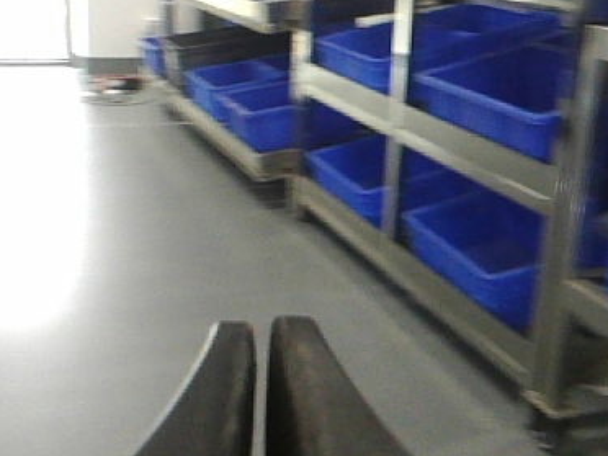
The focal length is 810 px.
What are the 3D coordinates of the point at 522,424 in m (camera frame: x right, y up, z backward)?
(0.473, -0.424, -1.826)

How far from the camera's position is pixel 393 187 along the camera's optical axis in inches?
89.75

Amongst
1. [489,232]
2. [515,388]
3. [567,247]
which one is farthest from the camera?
[489,232]

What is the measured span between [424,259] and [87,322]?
905 mm

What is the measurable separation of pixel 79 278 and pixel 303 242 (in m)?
0.733

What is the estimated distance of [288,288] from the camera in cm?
237.4

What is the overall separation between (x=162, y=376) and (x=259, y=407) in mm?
1428

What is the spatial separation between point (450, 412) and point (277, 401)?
5.968ft

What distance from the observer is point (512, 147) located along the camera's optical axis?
177.3 centimetres

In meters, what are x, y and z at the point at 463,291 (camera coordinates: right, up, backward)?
(0.390, -0.155, -2.022)

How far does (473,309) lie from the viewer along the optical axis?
1.977 m

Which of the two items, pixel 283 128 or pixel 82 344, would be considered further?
pixel 283 128

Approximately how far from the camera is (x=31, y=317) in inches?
83.93

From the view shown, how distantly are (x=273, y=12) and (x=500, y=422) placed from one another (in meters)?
1.589

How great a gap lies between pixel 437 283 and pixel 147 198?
1.331 m

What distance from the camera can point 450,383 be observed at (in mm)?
1962

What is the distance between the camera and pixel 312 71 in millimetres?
2691

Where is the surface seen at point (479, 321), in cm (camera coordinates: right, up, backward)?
(41.5, -21.9, -196.1)

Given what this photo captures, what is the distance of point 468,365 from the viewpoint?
2033mm

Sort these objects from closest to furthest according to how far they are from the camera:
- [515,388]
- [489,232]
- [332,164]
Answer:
1. [515,388]
2. [489,232]
3. [332,164]

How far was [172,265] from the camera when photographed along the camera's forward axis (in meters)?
2.475

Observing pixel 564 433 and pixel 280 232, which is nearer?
pixel 564 433

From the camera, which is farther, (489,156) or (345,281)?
(345,281)
